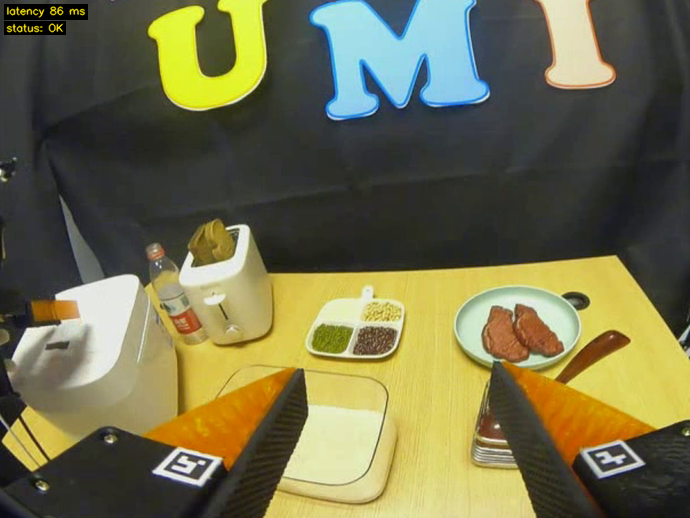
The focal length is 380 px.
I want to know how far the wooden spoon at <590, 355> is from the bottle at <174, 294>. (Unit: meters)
0.633

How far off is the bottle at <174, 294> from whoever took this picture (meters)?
0.616

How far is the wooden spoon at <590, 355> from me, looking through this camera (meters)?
0.297

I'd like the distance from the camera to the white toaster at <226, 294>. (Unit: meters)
0.597

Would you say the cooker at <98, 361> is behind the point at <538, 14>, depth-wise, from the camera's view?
No

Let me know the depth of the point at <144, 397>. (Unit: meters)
0.403

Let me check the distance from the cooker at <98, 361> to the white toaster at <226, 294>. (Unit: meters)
0.269

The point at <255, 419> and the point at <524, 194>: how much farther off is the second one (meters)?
0.609

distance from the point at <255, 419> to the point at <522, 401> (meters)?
0.087

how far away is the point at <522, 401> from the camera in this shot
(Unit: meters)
0.106

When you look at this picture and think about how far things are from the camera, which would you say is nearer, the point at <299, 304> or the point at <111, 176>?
point at <299, 304>

